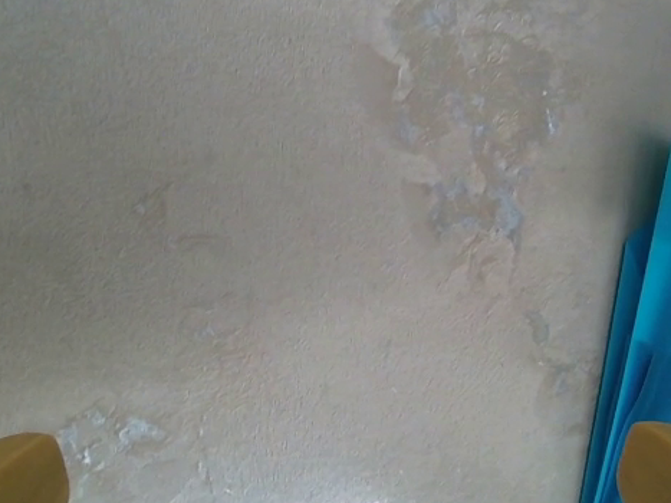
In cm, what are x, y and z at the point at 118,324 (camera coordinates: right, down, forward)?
(-5.3, 1.8, 13.5)

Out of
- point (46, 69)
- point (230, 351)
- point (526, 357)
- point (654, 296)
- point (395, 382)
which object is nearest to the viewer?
point (46, 69)

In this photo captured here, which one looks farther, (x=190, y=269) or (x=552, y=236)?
(x=552, y=236)

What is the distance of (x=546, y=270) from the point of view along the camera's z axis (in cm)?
21.1

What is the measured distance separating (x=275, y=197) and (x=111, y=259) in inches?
1.83

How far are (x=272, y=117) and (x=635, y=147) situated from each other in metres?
0.170

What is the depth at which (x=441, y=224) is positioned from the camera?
18.6 cm

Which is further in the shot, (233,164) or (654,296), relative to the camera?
(654,296)

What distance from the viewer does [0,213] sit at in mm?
124

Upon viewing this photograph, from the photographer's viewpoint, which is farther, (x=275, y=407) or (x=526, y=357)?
(x=526, y=357)

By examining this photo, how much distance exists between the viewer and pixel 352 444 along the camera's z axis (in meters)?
0.167

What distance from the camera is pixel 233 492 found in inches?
5.85

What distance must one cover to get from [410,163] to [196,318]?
83 mm

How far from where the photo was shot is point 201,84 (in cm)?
14.7

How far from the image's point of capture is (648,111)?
0.247 meters

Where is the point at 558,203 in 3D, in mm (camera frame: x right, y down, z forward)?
(86, -18, 215)

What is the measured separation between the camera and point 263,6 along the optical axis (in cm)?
15.7

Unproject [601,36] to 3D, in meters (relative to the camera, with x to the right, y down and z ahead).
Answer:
(0.111, -0.089, 0.231)

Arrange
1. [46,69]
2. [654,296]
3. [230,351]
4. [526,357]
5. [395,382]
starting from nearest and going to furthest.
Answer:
[46,69] → [230,351] → [395,382] → [526,357] → [654,296]

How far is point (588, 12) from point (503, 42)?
54 millimetres

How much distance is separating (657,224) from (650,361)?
0.186ft

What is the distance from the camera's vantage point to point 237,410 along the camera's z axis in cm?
15.0

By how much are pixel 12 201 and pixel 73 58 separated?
0.037 meters
